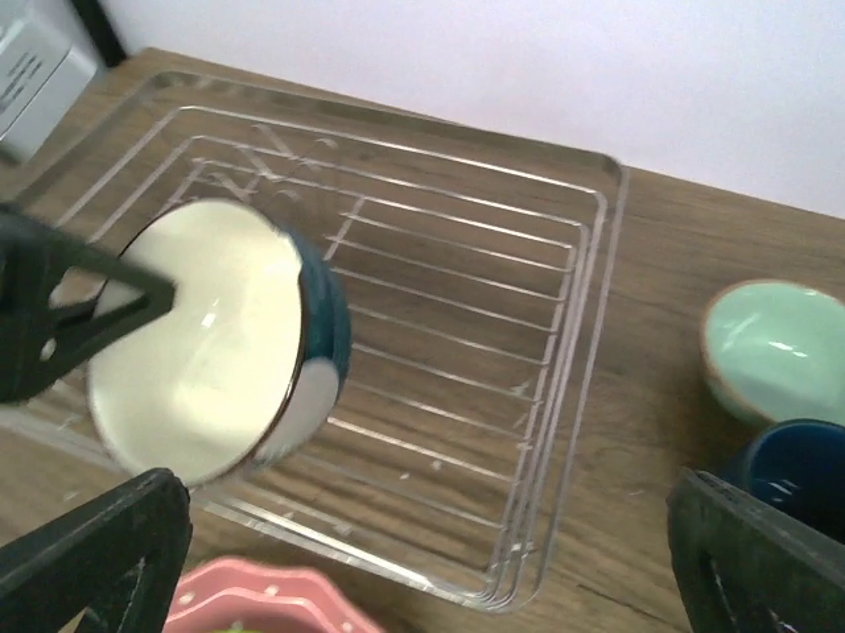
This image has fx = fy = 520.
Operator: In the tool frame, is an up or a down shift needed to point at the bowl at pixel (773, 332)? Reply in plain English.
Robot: In the gripper's own frame, the vertical direction toward the bowl at pixel (773, 332) is down.
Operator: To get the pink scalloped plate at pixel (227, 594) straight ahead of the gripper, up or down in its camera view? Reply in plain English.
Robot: In the wrist camera frame, the gripper points at the pink scalloped plate by going down.
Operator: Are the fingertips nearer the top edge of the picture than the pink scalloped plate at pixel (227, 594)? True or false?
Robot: True.
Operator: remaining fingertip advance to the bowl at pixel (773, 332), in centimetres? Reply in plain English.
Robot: Ignoring sideways offset, the bowl at pixel (773, 332) is ahead of the fingertips along the approach axis by 26.3 centimeters.
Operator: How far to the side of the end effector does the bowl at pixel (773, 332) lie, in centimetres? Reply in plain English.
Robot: I need to move sideways to line up with the bowl at pixel (773, 332), and the move is 25.2 centimeters to the right.
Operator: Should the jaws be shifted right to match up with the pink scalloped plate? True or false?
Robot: False
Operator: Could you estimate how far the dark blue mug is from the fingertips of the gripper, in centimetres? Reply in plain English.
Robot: The dark blue mug lies roughly 32.1 centimeters from the fingertips.
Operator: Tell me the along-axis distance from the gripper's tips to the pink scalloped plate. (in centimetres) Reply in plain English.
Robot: Projected onto the approach axis, the distance from the fingertips to the pink scalloped plate comes to 11.4 centimeters.
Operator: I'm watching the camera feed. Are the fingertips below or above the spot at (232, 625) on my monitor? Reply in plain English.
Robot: In the shot, the fingertips are above the spot at (232, 625).
